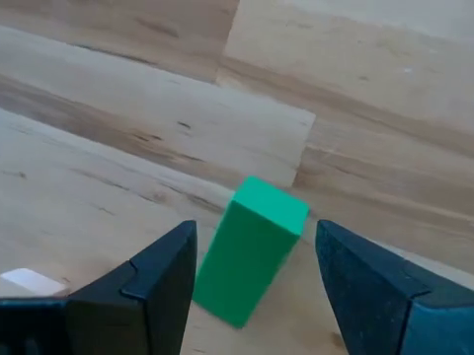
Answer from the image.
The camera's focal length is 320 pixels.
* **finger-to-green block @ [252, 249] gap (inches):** 0.9
